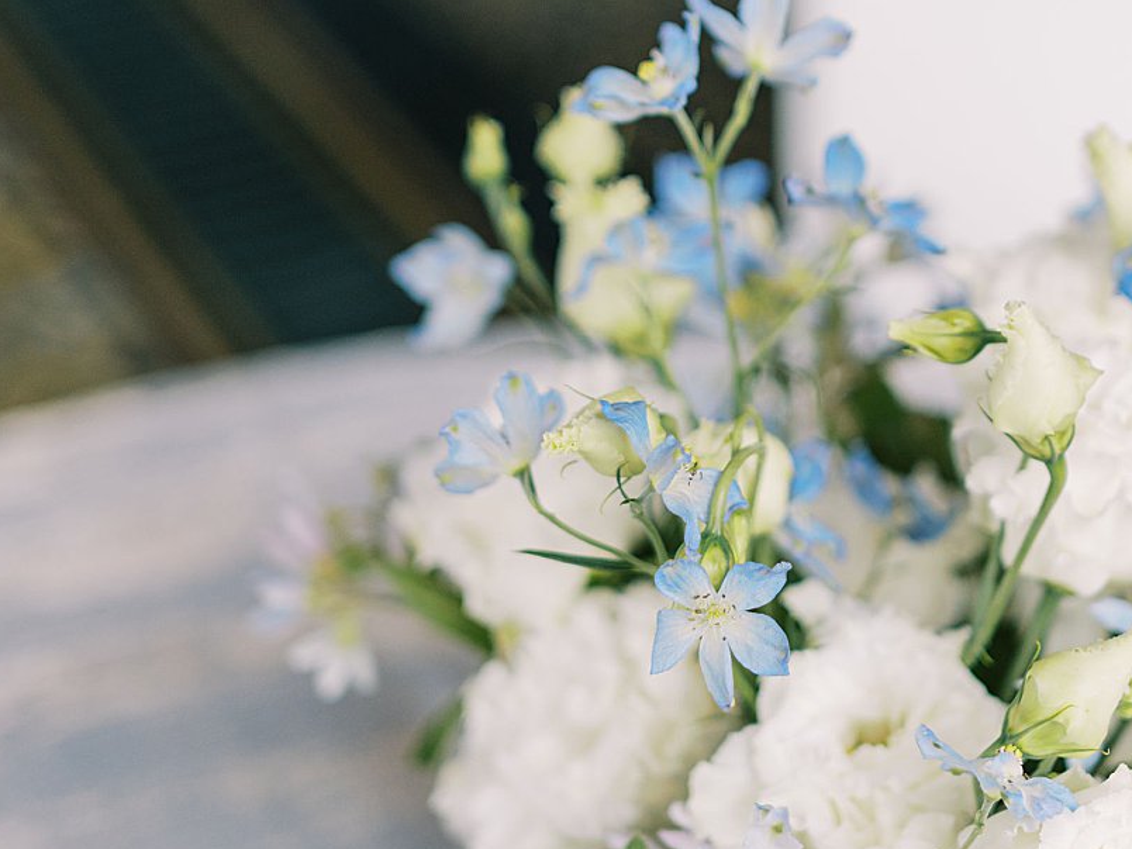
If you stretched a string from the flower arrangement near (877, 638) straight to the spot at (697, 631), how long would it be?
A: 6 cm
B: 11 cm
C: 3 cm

A

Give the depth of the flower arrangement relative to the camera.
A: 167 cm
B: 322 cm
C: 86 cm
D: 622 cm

C

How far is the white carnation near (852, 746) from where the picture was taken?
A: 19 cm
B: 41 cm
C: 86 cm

C

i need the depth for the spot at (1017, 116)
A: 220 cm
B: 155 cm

B

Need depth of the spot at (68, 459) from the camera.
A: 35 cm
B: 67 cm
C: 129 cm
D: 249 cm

C

